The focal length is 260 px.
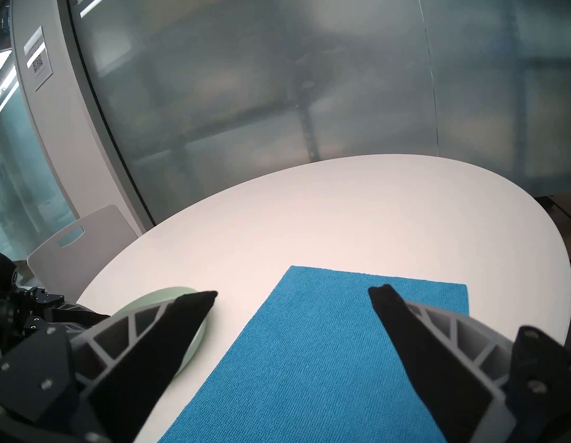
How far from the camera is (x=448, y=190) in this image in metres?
0.458

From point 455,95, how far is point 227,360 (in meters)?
0.948

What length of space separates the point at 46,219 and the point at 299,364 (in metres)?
2.515

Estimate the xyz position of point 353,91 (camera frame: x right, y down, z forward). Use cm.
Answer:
(22.5, -43.6, 82.2)

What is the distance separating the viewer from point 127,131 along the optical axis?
1129mm

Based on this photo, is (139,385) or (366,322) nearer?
(139,385)

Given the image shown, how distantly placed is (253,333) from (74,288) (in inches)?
37.37

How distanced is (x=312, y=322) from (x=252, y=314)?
0.083 meters

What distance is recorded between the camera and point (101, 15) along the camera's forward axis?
0.870 metres

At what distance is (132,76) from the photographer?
986 mm

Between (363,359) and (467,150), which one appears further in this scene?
(467,150)

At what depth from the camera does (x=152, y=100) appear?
40.27 inches

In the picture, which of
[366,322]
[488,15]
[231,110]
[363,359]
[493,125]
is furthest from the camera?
[231,110]

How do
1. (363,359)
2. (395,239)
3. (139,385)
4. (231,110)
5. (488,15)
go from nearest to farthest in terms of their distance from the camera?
(139,385), (363,359), (395,239), (488,15), (231,110)

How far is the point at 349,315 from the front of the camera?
10.71 inches

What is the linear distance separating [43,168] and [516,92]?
257.4cm

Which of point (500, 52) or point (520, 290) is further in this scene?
point (500, 52)

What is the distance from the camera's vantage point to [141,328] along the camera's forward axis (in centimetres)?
7.4

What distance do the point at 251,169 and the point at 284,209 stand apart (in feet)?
1.740

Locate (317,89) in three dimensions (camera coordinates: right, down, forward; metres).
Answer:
(0.110, -0.453, 0.850)

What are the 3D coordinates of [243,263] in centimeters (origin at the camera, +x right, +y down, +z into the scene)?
(-7.1, 7.0, 43.0)

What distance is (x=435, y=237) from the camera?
0.347 m

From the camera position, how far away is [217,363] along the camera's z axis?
261 mm
